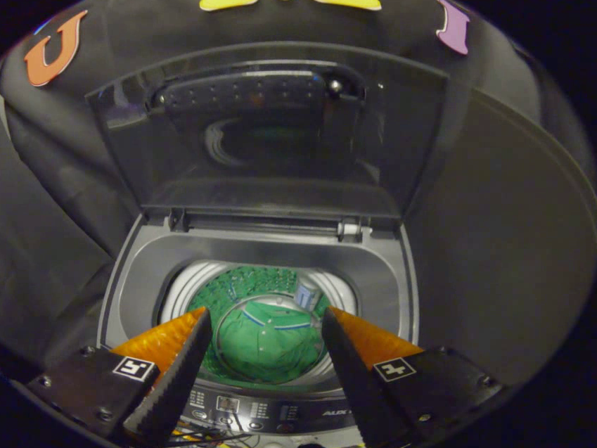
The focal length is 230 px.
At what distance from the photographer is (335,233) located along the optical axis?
0.893 ft

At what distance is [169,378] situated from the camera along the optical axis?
0.191 ft

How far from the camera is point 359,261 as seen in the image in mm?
256

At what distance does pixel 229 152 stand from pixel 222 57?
4.44 inches

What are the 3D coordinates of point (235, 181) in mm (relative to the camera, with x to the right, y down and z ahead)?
(-68, -55, 239)

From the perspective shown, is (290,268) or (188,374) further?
(290,268)

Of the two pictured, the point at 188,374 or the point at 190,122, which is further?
the point at 190,122

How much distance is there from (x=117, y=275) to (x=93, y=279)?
2.930 feet

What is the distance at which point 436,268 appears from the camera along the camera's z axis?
0.22 m

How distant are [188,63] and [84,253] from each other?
997mm

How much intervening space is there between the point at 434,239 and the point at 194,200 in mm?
295

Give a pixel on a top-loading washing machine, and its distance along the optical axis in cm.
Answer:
(131, 277), 21.5 cm

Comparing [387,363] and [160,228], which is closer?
[387,363]

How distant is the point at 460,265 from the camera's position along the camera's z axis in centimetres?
19.1

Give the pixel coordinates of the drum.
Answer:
[185, 288]

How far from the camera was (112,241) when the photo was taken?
0.75 metres

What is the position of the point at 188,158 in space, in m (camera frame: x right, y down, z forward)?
(-0.115, -0.081, 0.212)

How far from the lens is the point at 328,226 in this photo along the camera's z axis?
0.27 meters

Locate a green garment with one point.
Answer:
(265, 340)

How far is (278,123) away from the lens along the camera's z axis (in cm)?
18.6
